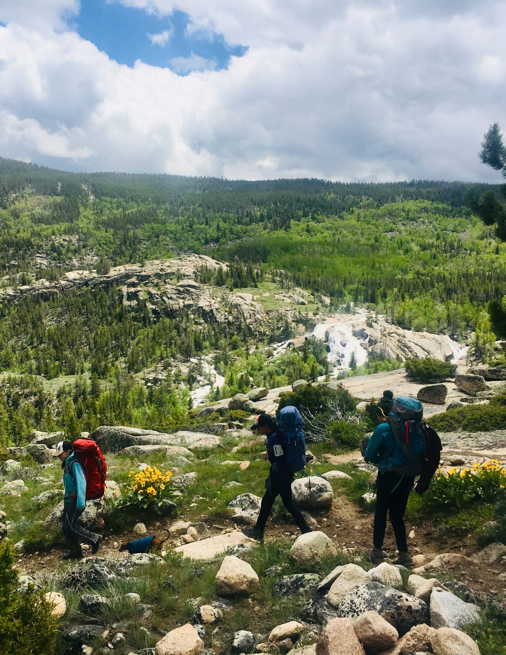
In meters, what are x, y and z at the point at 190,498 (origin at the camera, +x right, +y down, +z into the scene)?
(-1.75, 4.79, 10.79)

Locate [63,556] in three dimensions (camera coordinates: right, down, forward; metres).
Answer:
(-3.76, 4.53, 7.63)

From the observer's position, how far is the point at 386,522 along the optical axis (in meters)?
8.34

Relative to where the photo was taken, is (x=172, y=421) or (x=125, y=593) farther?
(x=172, y=421)

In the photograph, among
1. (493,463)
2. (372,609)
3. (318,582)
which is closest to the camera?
(372,609)

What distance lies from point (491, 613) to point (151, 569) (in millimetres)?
4857

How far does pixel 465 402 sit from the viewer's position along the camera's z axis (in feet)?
81.3

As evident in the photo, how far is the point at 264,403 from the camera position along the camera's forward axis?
41.1m

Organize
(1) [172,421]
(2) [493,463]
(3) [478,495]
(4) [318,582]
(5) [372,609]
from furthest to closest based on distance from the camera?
(1) [172,421]
(2) [493,463]
(3) [478,495]
(4) [318,582]
(5) [372,609]

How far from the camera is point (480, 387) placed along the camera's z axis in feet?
89.7

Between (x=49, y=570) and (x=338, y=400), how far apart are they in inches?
743

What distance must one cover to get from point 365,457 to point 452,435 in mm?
13474

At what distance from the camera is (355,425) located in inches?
754

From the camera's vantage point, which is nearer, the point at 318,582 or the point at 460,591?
the point at 460,591

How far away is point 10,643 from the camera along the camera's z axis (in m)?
3.41

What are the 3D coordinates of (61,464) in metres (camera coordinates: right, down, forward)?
(-3.56, 2.55, 7.17)

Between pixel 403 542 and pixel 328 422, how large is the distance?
48.3 ft

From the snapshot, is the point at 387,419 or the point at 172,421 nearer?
the point at 387,419

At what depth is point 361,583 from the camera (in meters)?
4.91

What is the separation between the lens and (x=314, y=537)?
21.3 feet

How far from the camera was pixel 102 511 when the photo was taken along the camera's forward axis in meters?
8.77

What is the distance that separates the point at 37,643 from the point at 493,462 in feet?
31.1

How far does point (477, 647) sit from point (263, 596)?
2.92m
